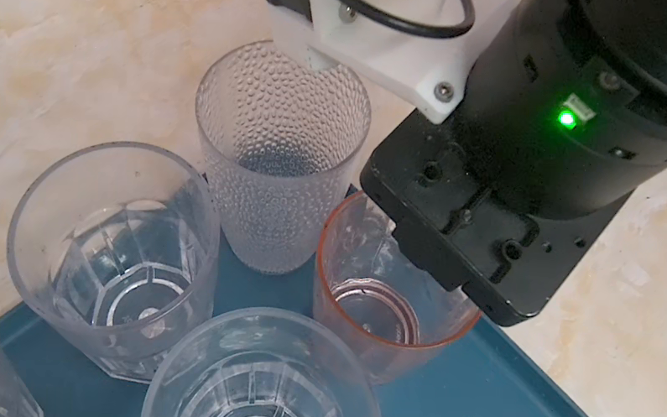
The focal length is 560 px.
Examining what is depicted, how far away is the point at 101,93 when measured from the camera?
37.0 centimetres

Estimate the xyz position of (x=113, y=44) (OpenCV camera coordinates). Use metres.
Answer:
(-0.155, -0.106, 0.392)

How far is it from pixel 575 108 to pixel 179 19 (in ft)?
1.096

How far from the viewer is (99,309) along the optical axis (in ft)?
0.927

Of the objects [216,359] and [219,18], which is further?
[219,18]

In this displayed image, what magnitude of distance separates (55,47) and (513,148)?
33.9 centimetres

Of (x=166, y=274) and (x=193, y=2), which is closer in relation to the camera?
(x=166, y=274)

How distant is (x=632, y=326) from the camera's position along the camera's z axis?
338 millimetres

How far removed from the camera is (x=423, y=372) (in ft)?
0.984

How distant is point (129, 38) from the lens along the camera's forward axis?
0.397m

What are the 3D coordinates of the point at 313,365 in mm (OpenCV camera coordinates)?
(-9, 60, 225)

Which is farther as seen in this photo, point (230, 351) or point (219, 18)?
point (219, 18)

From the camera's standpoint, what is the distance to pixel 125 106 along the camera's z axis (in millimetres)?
366

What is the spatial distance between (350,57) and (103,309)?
0.187 meters

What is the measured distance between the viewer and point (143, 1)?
0.416 metres

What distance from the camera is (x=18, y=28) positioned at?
0.388m

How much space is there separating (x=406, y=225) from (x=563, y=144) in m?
0.048
